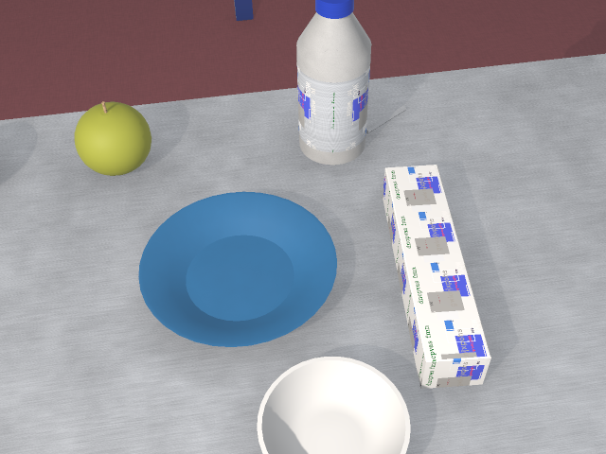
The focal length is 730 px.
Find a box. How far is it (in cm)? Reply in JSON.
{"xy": [434, 280], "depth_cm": 51.3}
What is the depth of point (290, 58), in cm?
216.1
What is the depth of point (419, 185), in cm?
57.6
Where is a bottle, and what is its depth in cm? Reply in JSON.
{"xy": [333, 83], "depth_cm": 57.9}
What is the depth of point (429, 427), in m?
0.478
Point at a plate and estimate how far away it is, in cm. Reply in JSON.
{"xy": [238, 269], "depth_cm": 56.4}
